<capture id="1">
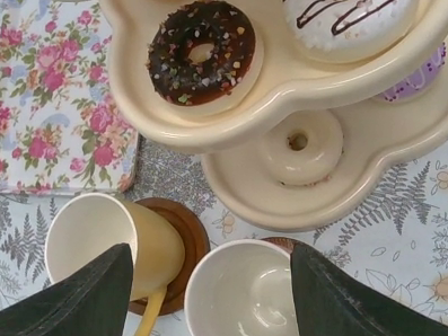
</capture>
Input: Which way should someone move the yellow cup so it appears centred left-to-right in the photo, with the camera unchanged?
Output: right
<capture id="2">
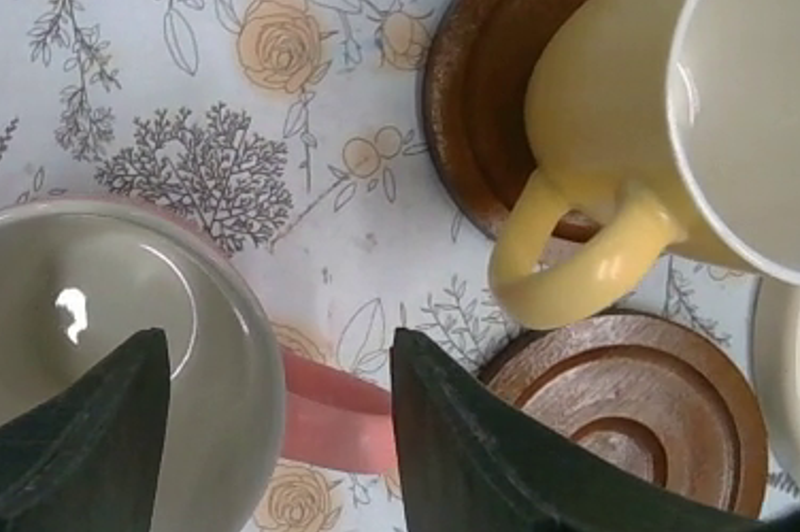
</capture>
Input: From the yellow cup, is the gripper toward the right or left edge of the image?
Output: left
